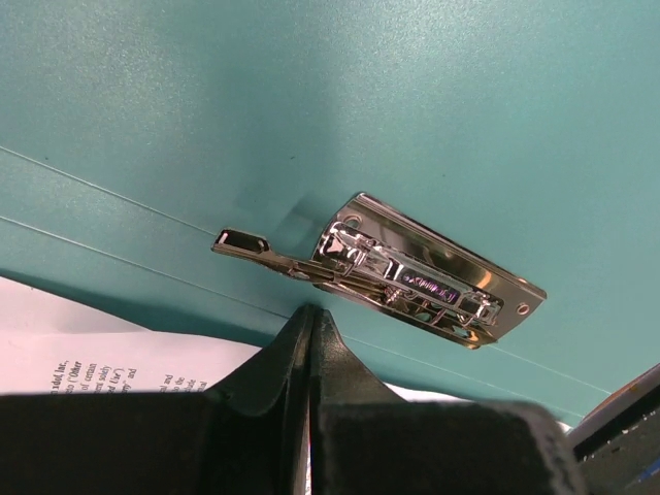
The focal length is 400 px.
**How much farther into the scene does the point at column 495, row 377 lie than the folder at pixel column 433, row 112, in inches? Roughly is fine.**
3in

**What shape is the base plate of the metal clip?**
Roughly rectangular with rounded corners

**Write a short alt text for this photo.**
A shiny metal clip on a teal folder, with printed paper showing beneath and a dark gripper at the bottom edge.

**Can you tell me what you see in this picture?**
I see a teal folder with a shiny metal clip mounted on it, some white printed paper sticking out along the lower edge, and my dark gripper fingers in the foreground.

